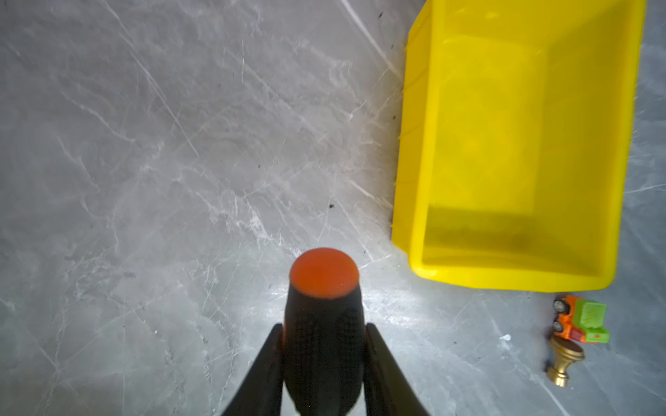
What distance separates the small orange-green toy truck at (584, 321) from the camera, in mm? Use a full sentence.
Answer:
Looking through the camera, the small orange-green toy truck at (584, 321) is about 257 mm away.
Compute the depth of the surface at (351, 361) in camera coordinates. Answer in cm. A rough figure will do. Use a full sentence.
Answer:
Along the camera's viewing axis, the surface at (351, 361) is 7 cm out.
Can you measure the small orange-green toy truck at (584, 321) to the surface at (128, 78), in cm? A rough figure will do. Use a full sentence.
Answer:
Between the small orange-green toy truck at (584, 321) and the surface at (128, 78), the distance is 54 cm.
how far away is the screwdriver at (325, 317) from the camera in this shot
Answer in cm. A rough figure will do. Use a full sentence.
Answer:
The range from the camera to the screwdriver at (325, 317) is 7 cm.
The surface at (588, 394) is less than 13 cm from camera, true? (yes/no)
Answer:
no
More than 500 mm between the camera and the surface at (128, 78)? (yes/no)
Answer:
no
